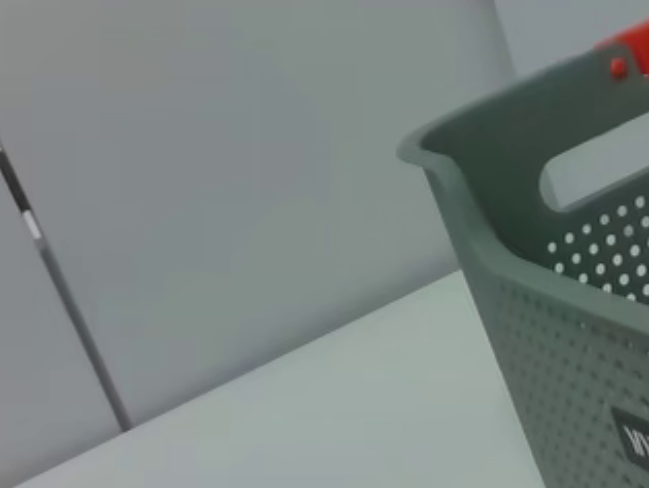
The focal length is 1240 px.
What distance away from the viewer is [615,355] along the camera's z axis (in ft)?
1.30

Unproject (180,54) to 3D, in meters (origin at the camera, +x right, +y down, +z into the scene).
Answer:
(-0.101, -0.133, 0.878)

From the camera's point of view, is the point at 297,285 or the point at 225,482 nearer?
the point at 225,482

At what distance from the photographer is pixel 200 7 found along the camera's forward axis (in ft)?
2.87

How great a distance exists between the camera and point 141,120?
0.88m

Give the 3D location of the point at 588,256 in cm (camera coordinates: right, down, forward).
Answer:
(12.2, 0.6, 57.4)

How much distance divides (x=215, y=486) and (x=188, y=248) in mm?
213

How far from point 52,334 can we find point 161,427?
10.3 centimetres

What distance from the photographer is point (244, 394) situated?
0.88 meters

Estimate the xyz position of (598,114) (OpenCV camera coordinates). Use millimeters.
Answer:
(125, -59, 564)

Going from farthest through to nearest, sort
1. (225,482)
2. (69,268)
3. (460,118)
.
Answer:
1. (69,268)
2. (225,482)
3. (460,118)

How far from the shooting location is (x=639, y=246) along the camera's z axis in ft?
1.91

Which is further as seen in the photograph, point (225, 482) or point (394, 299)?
point (394, 299)

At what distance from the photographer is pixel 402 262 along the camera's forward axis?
0.96 metres

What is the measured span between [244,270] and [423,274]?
0.14 m

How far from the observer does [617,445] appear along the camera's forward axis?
433 millimetres

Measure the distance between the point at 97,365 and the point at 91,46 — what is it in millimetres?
228

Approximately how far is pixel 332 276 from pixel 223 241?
90mm

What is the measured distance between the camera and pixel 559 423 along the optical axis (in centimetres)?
47.9

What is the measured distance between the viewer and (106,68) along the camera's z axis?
866 millimetres

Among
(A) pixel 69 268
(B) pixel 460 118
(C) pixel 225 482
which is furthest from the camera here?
(A) pixel 69 268

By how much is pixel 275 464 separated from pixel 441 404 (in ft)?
0.35

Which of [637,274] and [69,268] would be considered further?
[69,268]
